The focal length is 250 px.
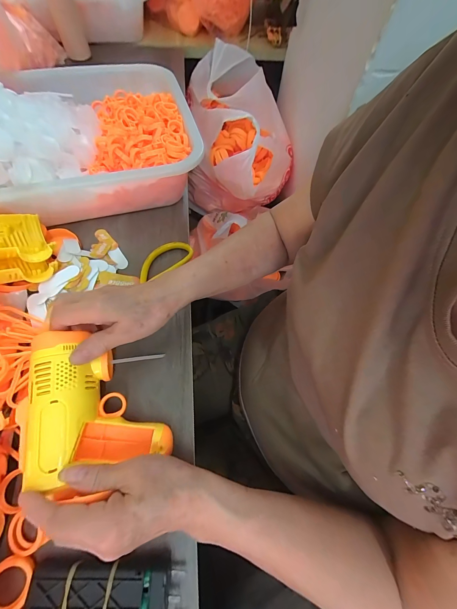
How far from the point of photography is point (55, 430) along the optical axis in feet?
0.696

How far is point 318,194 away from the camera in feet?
0.830

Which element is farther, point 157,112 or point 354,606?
point 157,112

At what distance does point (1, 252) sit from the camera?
276 mm

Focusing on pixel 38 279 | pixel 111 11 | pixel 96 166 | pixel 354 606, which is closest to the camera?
pixel 354 606

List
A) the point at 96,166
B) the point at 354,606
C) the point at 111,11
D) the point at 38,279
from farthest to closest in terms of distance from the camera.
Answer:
the point at 111,11 → the point at 96,166 → the point at 38,279 → the point at 354,606

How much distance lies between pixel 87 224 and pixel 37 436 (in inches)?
11.91

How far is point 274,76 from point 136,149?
638mm

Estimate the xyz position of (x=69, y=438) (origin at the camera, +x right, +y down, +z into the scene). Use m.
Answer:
(-0.135, 0.114, 0.213)

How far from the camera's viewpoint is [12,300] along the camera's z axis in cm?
29.9

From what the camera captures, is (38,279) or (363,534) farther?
(38,279)

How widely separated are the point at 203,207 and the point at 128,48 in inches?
18.39

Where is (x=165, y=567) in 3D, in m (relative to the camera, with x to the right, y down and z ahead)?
(-0.052, 0.218, 0.208)

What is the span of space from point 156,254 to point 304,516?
0.341 m

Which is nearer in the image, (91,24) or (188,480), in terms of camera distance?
(188,480)

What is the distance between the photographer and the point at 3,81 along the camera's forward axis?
0.382m

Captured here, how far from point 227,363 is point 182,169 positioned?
11.25 inches

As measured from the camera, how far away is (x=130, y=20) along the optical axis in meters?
0.638

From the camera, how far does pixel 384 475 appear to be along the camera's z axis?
0.170 metres

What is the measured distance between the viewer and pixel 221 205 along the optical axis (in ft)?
2.337

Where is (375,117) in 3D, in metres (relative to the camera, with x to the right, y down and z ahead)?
(0.117, -0.149, 0.201)

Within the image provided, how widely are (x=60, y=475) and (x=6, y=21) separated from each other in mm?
643

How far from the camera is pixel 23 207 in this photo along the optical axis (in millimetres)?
325
